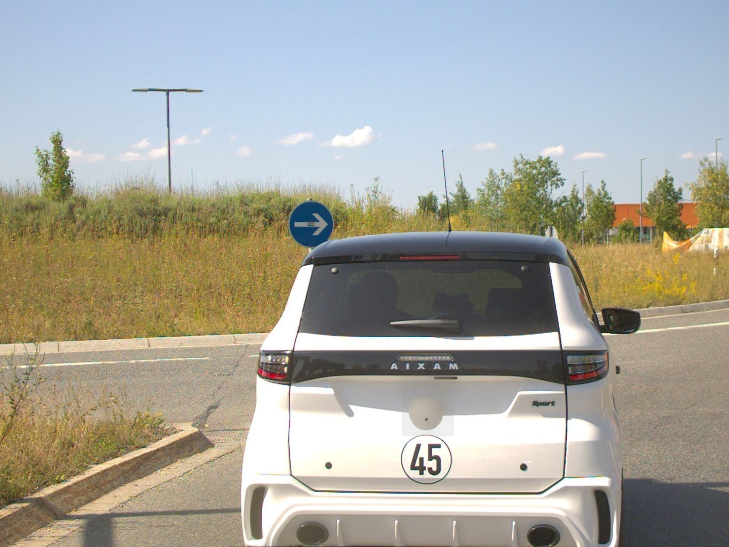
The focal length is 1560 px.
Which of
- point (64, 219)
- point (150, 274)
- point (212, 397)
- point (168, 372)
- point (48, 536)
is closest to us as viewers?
point (48, 536)

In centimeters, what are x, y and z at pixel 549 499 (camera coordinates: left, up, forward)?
(-69, -84, 582)

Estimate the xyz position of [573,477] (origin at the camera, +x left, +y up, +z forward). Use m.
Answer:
(-0.78, -0.75, 5.83)

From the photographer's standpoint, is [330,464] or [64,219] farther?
[64,219]

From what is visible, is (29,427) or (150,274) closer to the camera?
(29,427)

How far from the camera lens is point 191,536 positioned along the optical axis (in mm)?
7562

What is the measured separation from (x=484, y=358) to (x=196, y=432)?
4.62 metres

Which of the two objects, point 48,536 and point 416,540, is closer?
point 416,540

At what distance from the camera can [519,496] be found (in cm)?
586

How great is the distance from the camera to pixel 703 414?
11.6 m

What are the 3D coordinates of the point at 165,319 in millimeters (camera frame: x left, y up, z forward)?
(2543, -583, 19957)

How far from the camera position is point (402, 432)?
599 centimetres

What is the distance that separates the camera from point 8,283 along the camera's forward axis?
21.3 metres

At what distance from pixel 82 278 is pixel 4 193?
528cm

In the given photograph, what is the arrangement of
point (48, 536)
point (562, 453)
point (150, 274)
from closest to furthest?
1. point (562, 453)
2. point (48, 536)
3. point (150, 274)

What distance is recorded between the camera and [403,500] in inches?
233

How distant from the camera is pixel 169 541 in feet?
24.5

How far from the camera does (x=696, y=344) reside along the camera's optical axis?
17.1 metres

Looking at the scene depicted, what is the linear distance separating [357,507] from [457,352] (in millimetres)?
698

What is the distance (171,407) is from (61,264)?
10436mm

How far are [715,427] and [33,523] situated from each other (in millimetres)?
5142

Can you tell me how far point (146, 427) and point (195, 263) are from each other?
12.4m

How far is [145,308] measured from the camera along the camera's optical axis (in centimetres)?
2047
